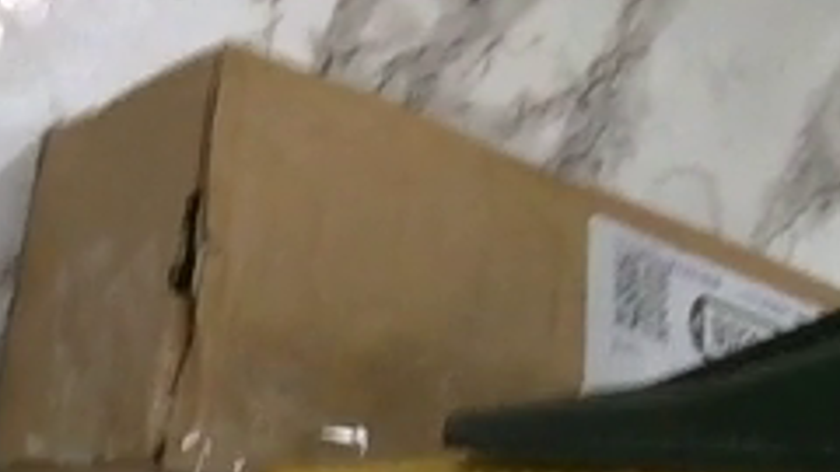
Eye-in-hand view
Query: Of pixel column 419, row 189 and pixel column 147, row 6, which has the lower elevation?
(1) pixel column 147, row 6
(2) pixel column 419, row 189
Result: (1)
